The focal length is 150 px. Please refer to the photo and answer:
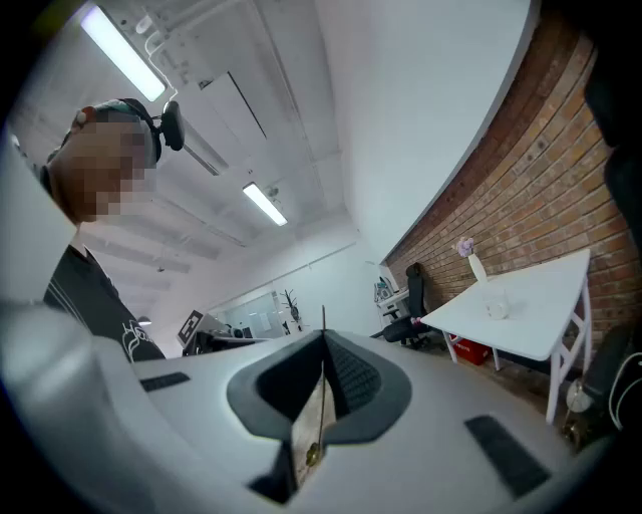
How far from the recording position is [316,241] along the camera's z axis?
380.9cm

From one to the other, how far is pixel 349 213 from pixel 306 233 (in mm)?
1240

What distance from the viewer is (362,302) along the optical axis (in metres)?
3.19

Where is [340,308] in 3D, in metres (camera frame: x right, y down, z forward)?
(0.394, 1.167, 3.256)

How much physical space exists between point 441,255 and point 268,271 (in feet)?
12.04

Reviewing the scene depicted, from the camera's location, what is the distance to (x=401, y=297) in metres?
2.29

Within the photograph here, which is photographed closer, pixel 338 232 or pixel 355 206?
pixel 355 206

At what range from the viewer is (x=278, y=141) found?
1.76 metres

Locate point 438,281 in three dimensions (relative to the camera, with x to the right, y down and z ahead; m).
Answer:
(1.328, 0.291, 1.480)

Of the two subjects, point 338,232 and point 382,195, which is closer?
point 382,195

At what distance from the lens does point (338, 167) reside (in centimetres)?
257.9

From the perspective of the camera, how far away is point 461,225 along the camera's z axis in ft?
2.93

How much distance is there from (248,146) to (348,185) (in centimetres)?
191.7

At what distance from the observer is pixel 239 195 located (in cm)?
244.3

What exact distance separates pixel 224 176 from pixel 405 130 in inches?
96.04

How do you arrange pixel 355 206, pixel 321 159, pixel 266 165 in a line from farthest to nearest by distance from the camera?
1. pixel 355 206
2. pixel 321 159
3. pixel 266 165

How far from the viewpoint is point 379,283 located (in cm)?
271.7
